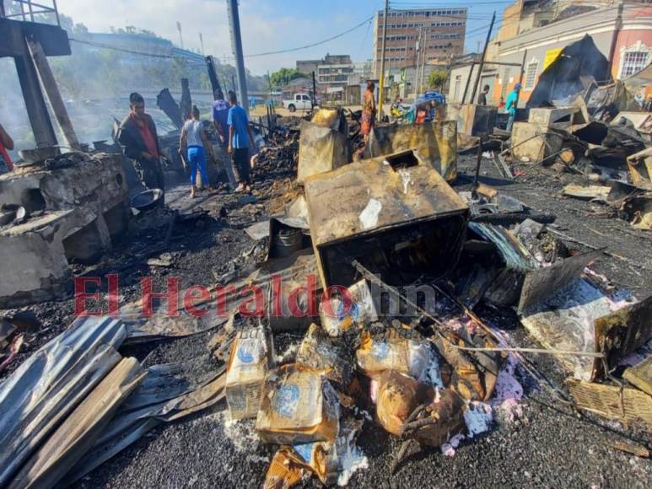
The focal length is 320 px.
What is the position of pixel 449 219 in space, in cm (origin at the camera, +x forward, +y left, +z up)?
(271, -105, 21)

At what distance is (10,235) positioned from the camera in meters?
3.37

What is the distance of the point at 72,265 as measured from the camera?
14.2 ft

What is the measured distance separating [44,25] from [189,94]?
465 centimetres

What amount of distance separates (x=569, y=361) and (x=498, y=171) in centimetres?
683

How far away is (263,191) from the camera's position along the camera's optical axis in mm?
7020

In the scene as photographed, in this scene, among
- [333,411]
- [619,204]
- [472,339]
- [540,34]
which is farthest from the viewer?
[540,34]

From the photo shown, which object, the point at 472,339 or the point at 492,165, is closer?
the point at 472,339

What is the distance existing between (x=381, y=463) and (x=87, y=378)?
2.10 m

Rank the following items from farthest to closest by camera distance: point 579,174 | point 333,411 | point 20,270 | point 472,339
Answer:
point 579,174, point 20,270, point 472,339, point 333,411

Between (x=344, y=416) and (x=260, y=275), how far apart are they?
1924 mm

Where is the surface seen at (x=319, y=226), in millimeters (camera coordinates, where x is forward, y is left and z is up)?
(2705, 57, 154)

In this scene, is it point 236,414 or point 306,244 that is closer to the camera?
point 236,414

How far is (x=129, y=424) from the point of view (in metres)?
2.14

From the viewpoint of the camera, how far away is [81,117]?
20.0 m

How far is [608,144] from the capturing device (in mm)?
7547

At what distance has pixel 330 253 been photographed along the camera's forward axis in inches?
107

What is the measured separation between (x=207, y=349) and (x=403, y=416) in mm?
1771

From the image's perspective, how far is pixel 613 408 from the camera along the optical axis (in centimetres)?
216

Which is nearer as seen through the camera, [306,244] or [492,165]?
[306,244]

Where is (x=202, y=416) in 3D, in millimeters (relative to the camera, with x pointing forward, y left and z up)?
(2271, 885, -1231)

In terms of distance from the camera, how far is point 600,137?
7.90 metres

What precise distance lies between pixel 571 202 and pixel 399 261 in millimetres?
4937
